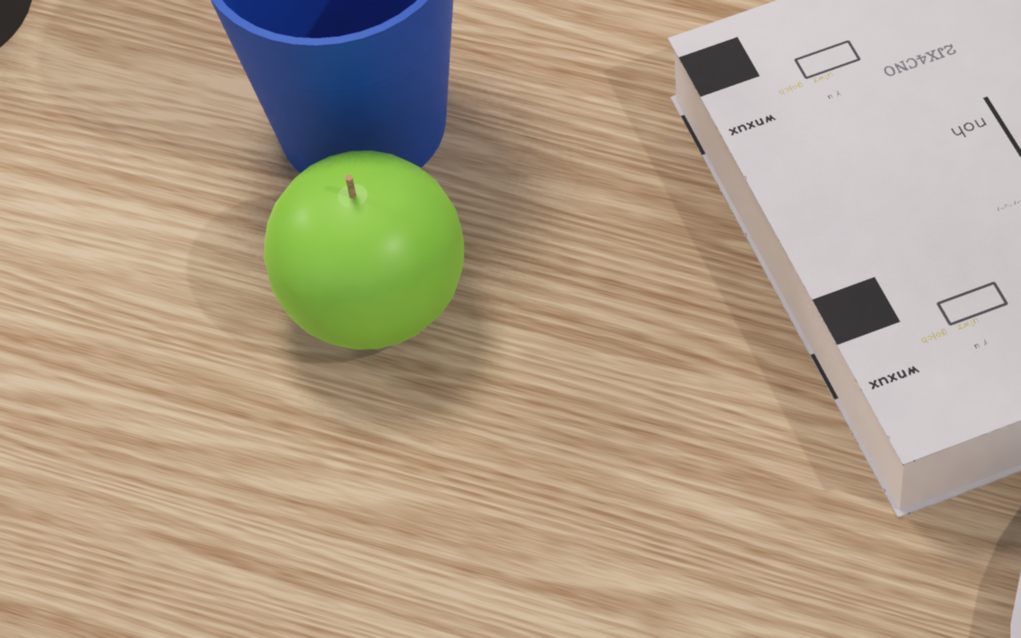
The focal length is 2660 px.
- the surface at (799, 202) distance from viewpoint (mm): 917
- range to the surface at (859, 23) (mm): 959
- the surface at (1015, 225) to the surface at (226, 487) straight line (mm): 284
